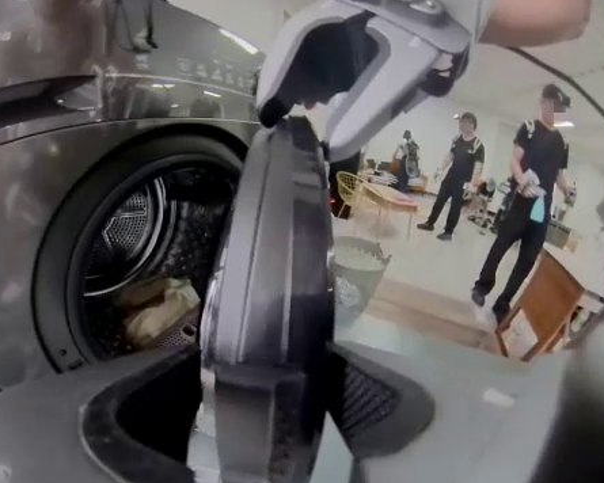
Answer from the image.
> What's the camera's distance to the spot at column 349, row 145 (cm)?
Around 11.5cm.
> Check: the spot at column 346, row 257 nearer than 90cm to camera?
no
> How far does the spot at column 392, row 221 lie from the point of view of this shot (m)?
The spot at column 392, row 221 sits about 2.668m away.
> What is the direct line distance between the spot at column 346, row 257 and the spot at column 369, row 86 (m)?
It's about 1.015m.
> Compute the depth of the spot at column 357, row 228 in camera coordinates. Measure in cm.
Estimated at 258.9cm.
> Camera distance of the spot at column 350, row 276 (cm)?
Maybe 97.0cm.
